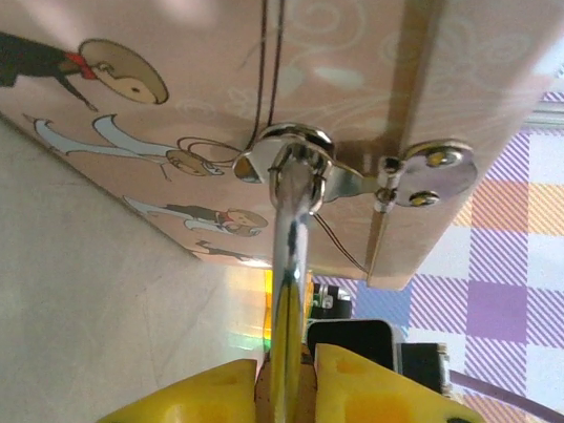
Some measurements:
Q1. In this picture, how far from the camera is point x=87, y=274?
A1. 10.8 cm

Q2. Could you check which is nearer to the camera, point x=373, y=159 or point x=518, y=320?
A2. point x=373, y=159

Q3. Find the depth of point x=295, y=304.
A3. 6.6 cm

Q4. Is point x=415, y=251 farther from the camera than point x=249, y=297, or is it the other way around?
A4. point x=249, y=297

